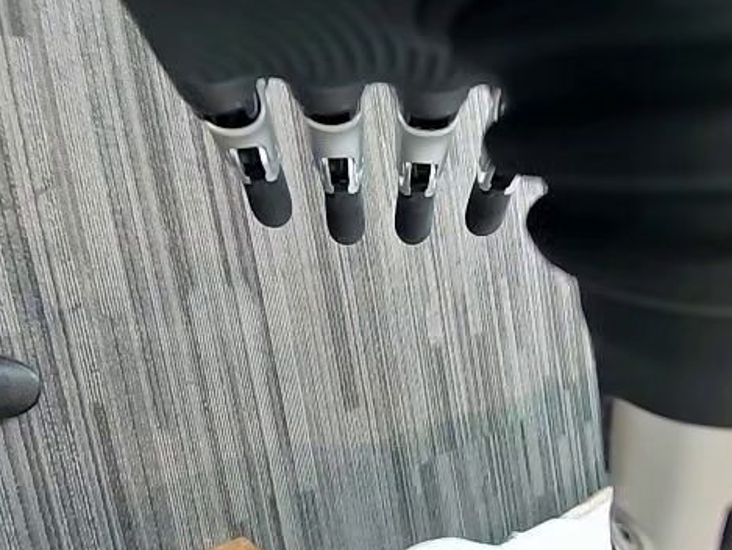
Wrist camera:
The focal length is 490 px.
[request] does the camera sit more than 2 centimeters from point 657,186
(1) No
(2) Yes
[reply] (2)
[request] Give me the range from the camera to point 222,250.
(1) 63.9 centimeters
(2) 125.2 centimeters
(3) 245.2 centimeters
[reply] (1)
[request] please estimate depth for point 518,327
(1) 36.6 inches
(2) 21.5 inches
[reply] (1)
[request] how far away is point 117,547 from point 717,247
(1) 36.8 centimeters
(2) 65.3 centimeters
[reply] (2)
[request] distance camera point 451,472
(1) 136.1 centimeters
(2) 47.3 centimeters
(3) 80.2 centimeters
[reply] (3)
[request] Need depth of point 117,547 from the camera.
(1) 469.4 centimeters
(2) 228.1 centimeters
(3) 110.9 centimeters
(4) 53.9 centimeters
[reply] (4)
